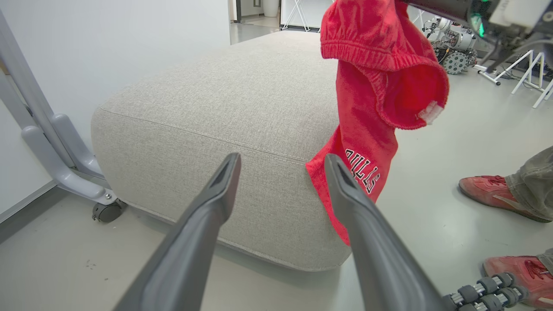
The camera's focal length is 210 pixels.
Q: How far back from the lens is the spot at pixel column 47, row 177, in centimeters? Answer in JSON.
A: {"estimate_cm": 54}
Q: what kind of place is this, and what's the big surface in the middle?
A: Looks like an indoor lab or workshop with a smooth grey floor, and the big surface is a padded piece covered in light grey-beige fabric.
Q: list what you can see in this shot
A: A red garment with lettering, a light fabric-covered padded piece, dark gripper fingers, part of another robot arm, a caster wheel on a metal stand, a person's feet and lower leg, and some equipment in the background.
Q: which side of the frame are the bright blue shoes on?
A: The shoes are on the right side, but they're red, not bright blue.
